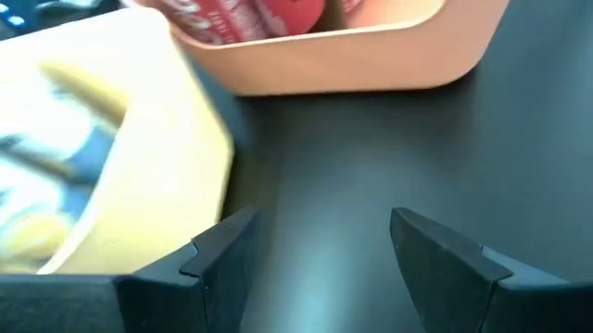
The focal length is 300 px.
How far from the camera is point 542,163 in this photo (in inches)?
7.35

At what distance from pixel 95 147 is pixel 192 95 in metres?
0.12

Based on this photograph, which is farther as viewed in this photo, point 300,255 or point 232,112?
point 232,112

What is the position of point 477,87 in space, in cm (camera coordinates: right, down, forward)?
(13.4, -6.2, 22.3)

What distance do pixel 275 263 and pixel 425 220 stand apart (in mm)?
142

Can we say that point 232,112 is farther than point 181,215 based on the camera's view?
Yes

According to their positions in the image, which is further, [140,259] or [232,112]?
[232,112]

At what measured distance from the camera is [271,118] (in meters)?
0.27

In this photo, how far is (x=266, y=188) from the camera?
0.24 meters

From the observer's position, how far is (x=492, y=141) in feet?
0.66

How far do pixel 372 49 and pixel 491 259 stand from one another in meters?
0.16

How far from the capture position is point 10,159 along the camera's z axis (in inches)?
8.15

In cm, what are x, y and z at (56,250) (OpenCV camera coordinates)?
(-18.0, 6.0, 21.9)

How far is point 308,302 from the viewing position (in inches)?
7.64

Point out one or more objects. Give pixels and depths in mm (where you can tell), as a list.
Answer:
- orange bin (371, 65): 209 mm
- yellow-orange bin (103, 157)

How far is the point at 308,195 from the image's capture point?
227 millimetres

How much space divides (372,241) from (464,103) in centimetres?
12.5

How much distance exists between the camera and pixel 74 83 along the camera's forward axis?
0.838ft
